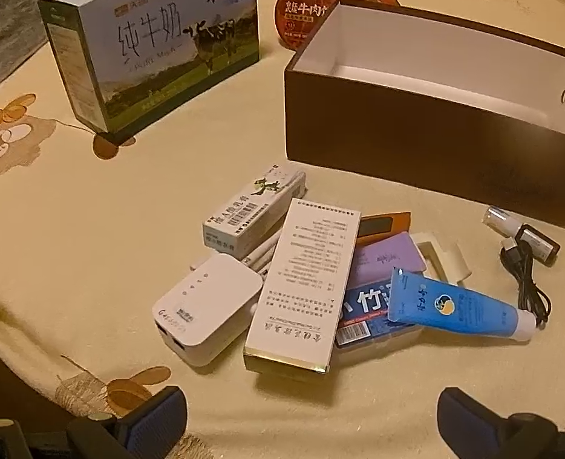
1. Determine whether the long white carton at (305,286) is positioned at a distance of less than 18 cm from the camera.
Nope
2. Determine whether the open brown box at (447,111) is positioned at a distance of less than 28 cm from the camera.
Nope
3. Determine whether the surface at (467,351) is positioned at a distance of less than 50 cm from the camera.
Yep
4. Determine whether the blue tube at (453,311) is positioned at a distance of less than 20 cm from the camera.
Nope
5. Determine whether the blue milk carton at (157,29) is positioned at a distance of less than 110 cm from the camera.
Yep
